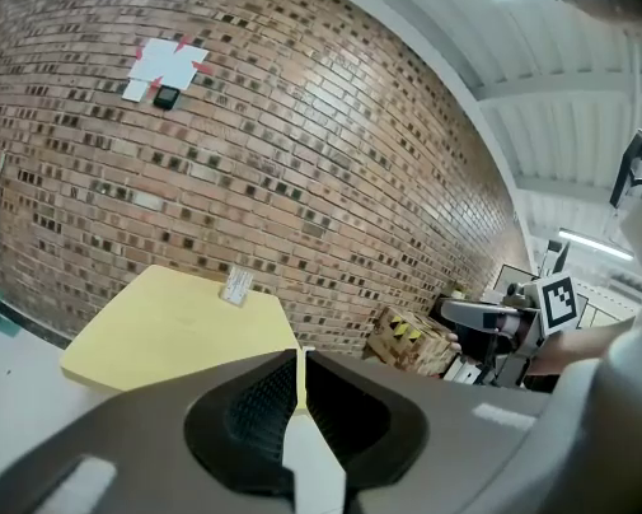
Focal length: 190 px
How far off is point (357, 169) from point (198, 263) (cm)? Roughly 88.4 cm.
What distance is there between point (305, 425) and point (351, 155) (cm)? Roughly 105.0 cm.
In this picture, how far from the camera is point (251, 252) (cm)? Roughly 82.9 cm.
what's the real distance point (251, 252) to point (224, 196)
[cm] Roughly 27.2 cm.
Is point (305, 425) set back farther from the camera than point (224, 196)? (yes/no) No.
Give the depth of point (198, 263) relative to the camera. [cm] Roughly 74.2 cm.
